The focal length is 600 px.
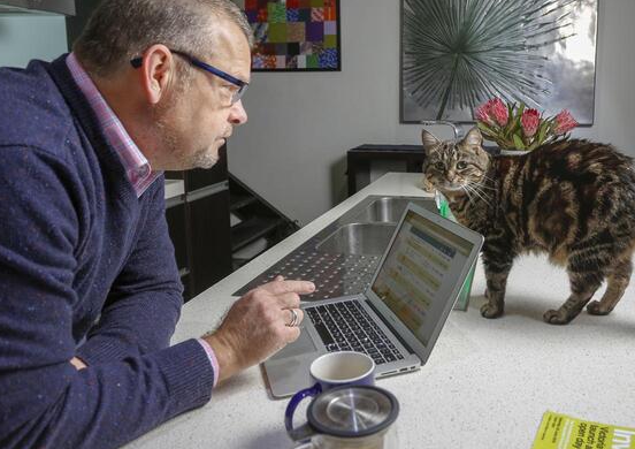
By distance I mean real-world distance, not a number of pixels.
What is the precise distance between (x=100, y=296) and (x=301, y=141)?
339cm

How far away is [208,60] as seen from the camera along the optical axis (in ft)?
3.03

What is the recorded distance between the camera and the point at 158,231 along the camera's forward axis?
1246 mm

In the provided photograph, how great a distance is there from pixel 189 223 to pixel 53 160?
8.71ft

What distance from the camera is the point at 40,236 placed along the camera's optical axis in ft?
2.36

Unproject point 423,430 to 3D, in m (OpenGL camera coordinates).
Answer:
(0.15, -0.30, -0.86)

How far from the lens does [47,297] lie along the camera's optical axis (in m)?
0.72

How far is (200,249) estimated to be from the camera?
11.6 feet

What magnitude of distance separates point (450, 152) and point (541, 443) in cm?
95

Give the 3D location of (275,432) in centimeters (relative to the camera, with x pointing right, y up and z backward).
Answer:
(-6, -30, -86)

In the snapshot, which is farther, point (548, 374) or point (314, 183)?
point (314, 183)

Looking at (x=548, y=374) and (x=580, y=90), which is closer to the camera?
(x=548, y=374)

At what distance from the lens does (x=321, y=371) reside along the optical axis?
851mm

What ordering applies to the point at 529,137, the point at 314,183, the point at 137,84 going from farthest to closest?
the point at 314,183 > the point at 529,137 > the point at 137,84

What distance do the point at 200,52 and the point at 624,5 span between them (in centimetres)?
362

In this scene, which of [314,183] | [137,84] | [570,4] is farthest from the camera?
[314,183]

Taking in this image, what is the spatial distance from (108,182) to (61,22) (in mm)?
2779

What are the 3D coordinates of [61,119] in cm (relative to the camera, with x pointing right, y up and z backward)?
(-35, 14, -82)

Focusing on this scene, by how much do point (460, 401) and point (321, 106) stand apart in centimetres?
349

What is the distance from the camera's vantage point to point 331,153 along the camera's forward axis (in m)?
4.30

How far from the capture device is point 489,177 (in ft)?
4.60

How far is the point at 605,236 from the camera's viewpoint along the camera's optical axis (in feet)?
3.82

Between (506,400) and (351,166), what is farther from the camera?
(351,166)
